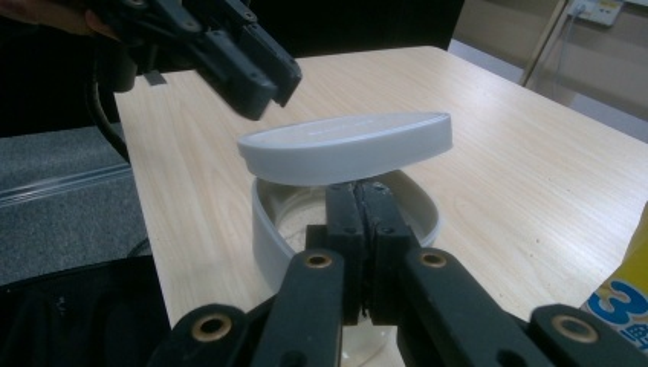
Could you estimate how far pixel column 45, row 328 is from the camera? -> It's about 27.5 centimeters away.
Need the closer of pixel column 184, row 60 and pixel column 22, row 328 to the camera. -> Pixel column 184, row 60 is nearer.
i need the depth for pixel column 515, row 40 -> Somewhere near 151.0 centimeters.
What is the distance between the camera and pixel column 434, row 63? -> That's 61.8 centimeters.
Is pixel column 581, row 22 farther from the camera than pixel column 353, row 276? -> Yes.
